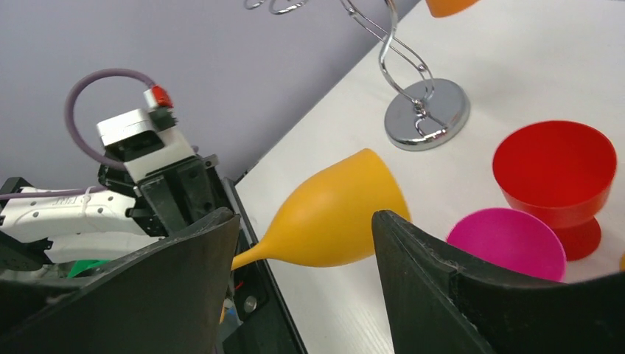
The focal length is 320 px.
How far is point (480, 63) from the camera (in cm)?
55.8
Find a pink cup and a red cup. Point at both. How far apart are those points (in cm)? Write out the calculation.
Pink cup: at (500, 234), depth ~ 28.8 cm
Red cup: at (554, 160), depth ~ 29.4 cm
Gap across the image ~ 8.7 cm
Depth gap = 29.4 - 28.8 = 0.6 cm
Total distance = sqrt(gap across the image**2 + depth gap**2) = sqrt(8.7**2 + 0.6**2) = 8.7 cm
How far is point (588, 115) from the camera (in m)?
0.414
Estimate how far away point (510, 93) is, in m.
0.495
